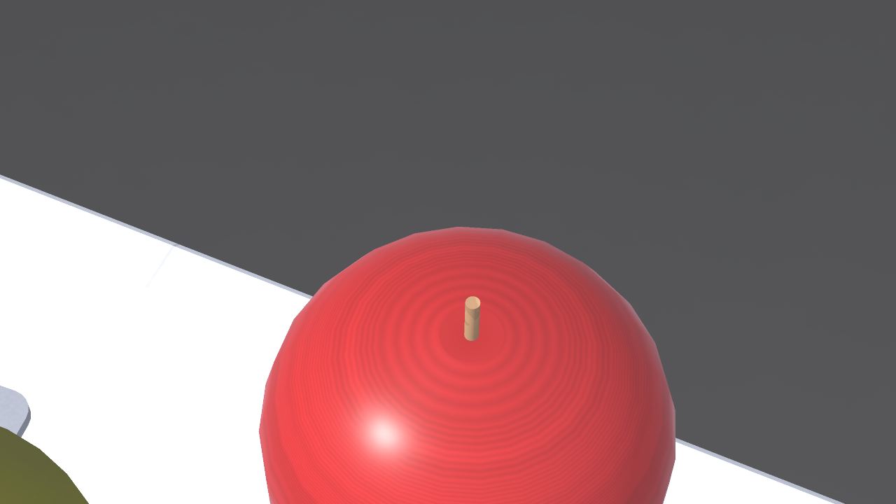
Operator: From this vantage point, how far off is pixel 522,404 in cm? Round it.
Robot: 29 centimetres.
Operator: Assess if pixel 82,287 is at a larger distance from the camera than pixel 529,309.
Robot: Yes.
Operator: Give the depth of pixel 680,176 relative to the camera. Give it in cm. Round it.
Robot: 127 centimetres.
